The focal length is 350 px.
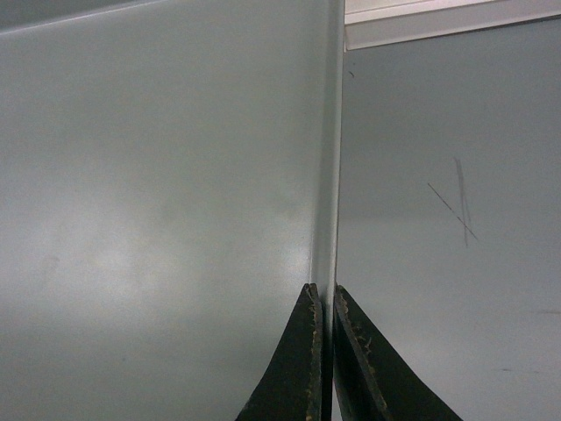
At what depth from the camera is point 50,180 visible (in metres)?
0.152

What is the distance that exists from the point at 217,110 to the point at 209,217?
48mm

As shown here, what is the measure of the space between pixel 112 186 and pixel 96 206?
0.033ft

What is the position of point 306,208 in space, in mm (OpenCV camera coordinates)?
(6, -3, 118)

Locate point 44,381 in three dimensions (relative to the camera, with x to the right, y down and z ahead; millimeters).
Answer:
(-84, 57, 120)

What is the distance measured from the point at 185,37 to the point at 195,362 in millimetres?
144

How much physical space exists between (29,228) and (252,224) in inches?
3.88

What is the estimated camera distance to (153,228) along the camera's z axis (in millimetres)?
129

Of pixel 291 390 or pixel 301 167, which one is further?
pixel 301 167

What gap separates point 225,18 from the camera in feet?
0.538

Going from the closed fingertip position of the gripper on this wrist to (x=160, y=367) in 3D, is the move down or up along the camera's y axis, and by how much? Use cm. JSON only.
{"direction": "down", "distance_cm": 2.4}

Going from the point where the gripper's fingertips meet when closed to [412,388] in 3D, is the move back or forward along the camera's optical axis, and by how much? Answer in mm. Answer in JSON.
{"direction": "back", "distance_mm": 37}

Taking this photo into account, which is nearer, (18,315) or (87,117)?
(18,315)

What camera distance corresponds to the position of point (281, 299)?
4.28 inches

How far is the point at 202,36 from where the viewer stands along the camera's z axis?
0.163 metres

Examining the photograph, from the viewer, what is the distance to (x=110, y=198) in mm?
139

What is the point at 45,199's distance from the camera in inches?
5.86

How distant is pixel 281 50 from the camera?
0.149 m

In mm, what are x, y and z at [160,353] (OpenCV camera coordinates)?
(-41, 44, 112)

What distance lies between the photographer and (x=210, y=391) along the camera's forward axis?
104mm

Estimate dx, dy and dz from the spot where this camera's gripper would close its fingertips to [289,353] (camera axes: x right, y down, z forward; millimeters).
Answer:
(-9, 5, -30)

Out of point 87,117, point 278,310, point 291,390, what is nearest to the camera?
point 291,390

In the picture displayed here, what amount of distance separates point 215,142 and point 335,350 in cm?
9.2

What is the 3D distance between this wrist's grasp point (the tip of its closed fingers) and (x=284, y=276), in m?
0.015

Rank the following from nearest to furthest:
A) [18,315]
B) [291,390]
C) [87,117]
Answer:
[291,390], [18,315], [87,117]
